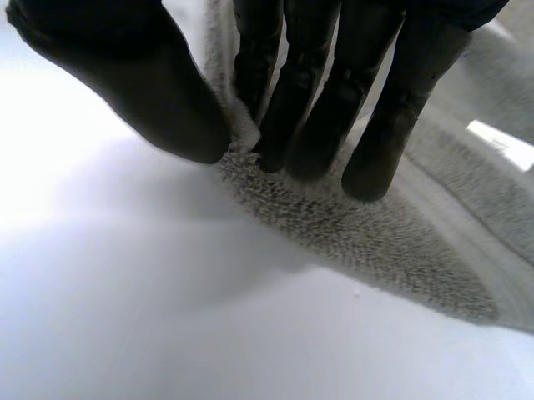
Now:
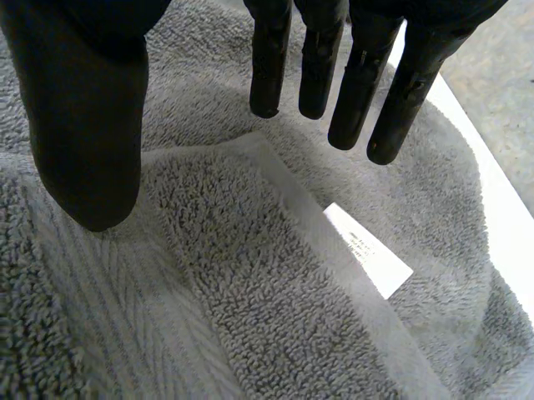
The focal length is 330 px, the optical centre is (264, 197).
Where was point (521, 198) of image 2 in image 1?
out of view
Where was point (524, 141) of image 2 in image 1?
out of view
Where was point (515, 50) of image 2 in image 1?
out of view
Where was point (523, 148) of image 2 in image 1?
out of view
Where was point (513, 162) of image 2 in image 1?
out of view
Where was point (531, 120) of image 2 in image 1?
out of view
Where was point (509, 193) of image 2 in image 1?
out of view
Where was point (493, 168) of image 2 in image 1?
out of view
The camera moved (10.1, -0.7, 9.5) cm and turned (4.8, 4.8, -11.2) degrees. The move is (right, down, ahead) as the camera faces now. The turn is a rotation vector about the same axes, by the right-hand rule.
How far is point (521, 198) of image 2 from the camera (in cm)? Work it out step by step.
Same point in image 1: out of view, so can't triangulate
Estimated depth ≈ 49.6 cm
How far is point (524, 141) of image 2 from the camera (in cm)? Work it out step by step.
Same point in image 1: out of view, so can't triangulate
Estimated depth ≈ 50.6 cm
